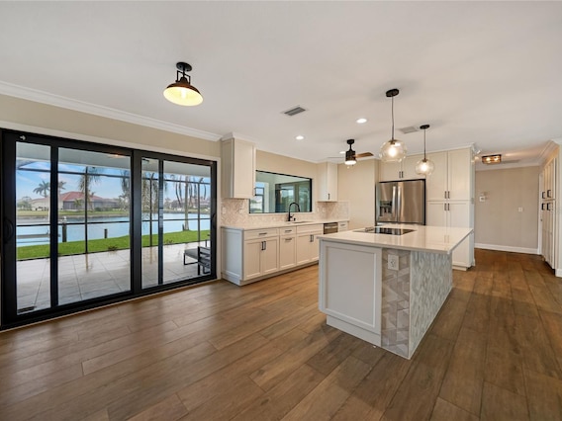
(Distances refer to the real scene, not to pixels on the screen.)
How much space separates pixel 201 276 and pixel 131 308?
3.81ft

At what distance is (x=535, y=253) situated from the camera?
6409 mm

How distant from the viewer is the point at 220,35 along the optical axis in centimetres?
161

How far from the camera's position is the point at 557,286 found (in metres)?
3.86

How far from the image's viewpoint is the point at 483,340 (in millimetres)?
2291

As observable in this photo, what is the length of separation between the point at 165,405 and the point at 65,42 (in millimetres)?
2651

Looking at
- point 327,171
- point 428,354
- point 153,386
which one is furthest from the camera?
point 327,171

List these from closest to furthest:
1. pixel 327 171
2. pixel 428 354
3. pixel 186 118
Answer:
pixel 428 354, pixel 186 118, pixel 327 171

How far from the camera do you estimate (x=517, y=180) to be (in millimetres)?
6651

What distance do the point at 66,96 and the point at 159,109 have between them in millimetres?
933

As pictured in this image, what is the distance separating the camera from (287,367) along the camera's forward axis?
6.04 ft

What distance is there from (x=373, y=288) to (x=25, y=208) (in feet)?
12.1

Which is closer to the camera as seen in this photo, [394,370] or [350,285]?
[394,370]

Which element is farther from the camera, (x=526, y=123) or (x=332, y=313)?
(x=526, y=123)

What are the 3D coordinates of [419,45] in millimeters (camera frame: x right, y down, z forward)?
(1012, -1221, 1776)

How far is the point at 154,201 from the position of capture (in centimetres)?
326

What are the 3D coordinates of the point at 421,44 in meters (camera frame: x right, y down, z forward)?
(1.03, -1.22, 1.76)

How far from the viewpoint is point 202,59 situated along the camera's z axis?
1.87m

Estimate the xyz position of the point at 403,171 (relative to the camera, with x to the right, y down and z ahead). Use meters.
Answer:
(2.75, -0.89, 5.43)

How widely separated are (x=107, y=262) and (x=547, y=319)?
5448mm

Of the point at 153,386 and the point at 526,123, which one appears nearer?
the point at 153,386

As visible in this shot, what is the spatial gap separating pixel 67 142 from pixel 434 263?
4.43 m

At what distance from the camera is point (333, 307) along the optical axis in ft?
8.00
